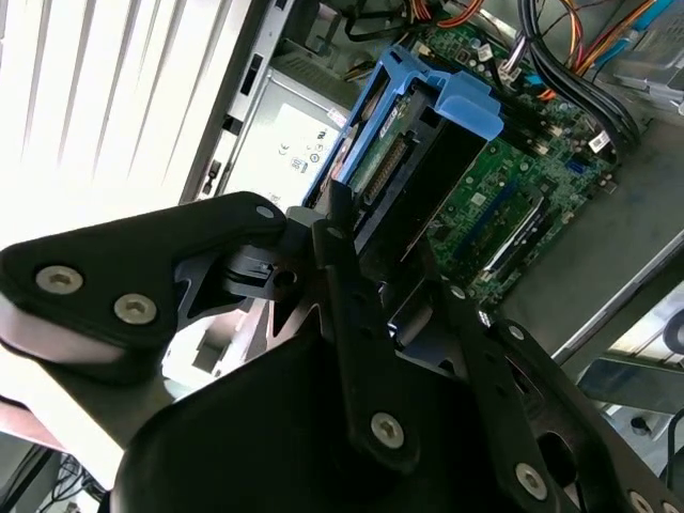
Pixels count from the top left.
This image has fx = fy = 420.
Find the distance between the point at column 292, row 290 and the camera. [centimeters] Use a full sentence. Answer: The point at column 292, row 290 has a depth from the camera of 11.2 centimeters.
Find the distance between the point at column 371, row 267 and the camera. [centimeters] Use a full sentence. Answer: The point at column 371, row 267 has a depth from the camera of 13.9 centimeters.
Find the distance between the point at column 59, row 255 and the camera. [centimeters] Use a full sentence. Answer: The point at column 59, row 255 has a depth from the camera of 7.1 centimeters.
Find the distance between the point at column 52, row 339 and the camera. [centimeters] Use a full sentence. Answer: The point at column 52, row 339 has a depth from the camera of 6.3 centimeters.
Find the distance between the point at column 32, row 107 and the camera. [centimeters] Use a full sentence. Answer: The point at column 32, row 107 has a depth from the camera of 45.9 centimeters.
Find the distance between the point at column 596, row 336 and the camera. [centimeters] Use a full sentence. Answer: The point at column 596, row 336 has a depth from the camera of 34.2 centimeters.
